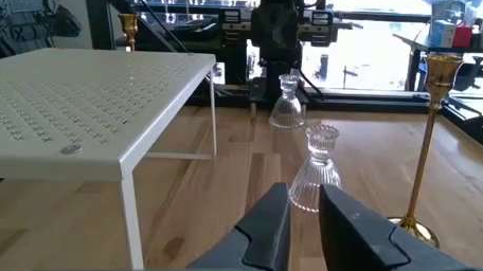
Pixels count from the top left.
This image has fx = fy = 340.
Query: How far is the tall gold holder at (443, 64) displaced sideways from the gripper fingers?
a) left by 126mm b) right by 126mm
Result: b
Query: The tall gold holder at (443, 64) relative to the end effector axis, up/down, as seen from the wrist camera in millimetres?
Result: Up by 14mm.
